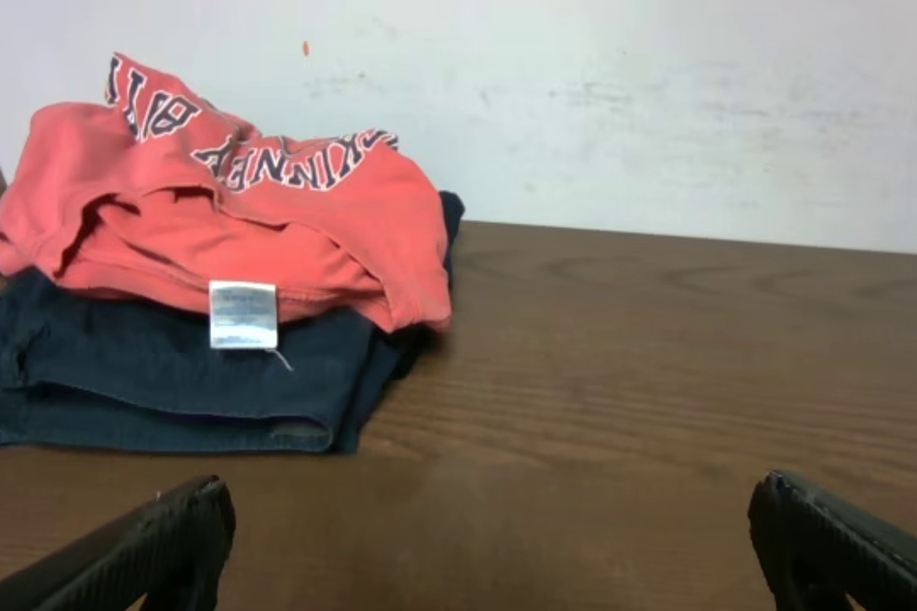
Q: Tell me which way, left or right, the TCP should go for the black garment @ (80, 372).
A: left
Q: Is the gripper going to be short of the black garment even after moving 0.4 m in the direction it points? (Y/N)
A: N
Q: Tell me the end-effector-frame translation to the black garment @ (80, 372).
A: left 0.202 m, down 0.074 m, forward 0.154 m
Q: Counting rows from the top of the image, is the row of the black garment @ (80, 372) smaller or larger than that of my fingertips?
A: smaller
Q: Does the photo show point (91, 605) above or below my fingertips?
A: below
